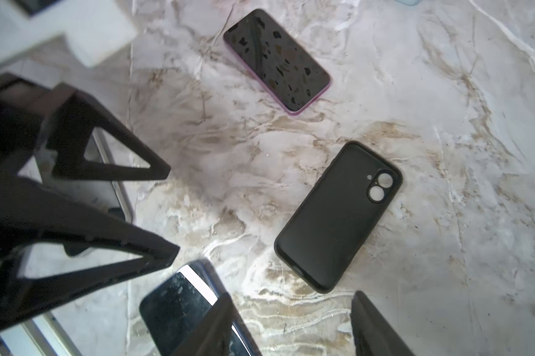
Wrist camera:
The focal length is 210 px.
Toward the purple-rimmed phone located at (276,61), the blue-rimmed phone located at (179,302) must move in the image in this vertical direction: up.
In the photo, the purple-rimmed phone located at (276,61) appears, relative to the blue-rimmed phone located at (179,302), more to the right.
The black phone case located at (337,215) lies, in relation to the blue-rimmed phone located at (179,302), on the right side of it in the image.
